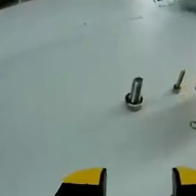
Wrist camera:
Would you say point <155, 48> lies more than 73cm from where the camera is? nope
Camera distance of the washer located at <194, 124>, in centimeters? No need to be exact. 29cm
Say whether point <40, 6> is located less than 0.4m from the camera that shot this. nope
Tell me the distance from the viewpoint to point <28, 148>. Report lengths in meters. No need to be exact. 0.28m
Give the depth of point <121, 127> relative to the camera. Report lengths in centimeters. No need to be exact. 30cm
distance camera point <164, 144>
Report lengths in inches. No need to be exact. 11in
